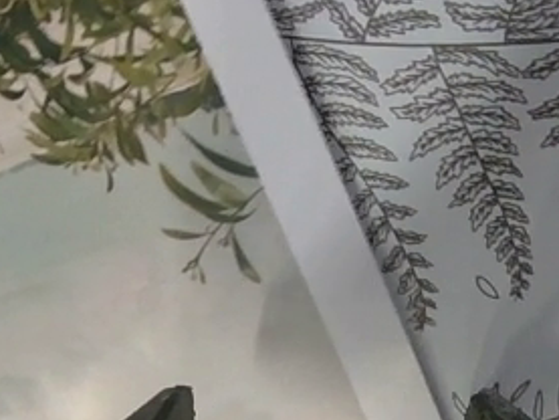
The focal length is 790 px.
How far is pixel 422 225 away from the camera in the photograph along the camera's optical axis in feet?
0.46

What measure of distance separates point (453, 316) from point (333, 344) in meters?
0.03

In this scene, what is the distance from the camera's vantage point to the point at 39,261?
18.3 centimetres

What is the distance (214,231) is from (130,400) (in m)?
0.06

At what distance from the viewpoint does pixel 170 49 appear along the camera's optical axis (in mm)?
149

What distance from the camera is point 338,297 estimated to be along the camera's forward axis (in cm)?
15.2

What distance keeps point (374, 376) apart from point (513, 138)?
0.06 metres

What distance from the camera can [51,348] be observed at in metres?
0.19

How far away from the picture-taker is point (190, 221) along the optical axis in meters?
0.16

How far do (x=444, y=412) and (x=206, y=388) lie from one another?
55 millimetres

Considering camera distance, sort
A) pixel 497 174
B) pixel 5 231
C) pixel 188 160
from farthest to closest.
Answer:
pixel 5 231, pixel 188 160, pixel 497 174

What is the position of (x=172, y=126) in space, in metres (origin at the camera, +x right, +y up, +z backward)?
(-0.020, 0.015, -0.154)

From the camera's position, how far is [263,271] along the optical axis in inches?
6.17

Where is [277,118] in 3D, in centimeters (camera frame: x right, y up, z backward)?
(0.0, 1.6, -14.4)

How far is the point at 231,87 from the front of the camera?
0.15 m

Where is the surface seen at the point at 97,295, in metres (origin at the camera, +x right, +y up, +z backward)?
(-0.040, -0.020, -0.179)

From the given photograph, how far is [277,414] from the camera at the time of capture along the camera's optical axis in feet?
0.55

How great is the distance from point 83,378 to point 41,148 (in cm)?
5.7

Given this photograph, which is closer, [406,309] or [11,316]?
[406,309]

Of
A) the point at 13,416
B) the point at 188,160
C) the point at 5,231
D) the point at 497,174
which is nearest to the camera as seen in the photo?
the point at 497,174

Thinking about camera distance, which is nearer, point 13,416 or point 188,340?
point 188,340

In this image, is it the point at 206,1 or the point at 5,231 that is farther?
the point at 5,231
